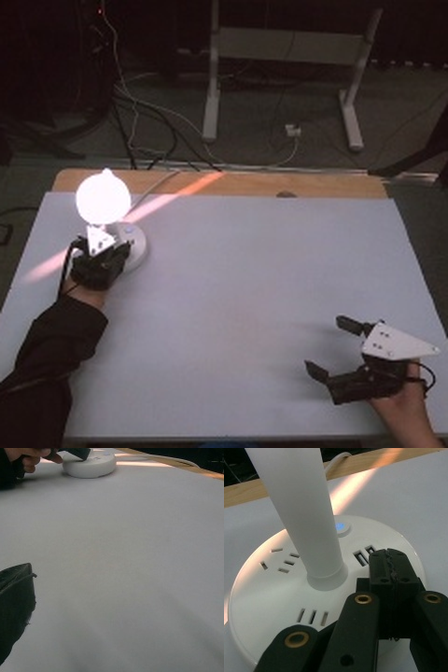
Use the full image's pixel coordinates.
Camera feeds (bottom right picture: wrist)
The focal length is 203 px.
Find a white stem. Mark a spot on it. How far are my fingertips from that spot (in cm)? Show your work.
Where the fingertips would meet: pixel (384, 573), depth ≈ 11.4 cm
White stem: pixel (304, 518), depth ≈ 8.0 cm
Ahead = object depth - fingertip depth = 8.0 - 11.4 = -3.4 cm
Right of the fingertips ≈ -3.4 cm
Down from the fingertips ≈ -2.4 cm
Distance = sqrt(ahead^2 + right^2 + down^2) = sqrt((-3.4)^2 + (-3.4)^2 + (-2.4)^2) = 5.4 cm
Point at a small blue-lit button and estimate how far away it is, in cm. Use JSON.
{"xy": [342, 527], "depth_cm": 14.5}
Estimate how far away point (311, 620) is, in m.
0.10
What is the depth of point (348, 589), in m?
0.11
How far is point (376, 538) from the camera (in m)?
0.14
